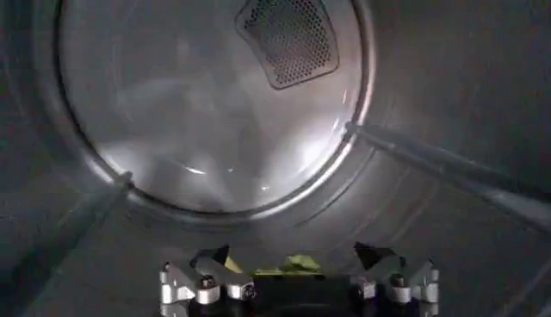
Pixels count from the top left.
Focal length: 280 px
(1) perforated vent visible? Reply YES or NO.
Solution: YES
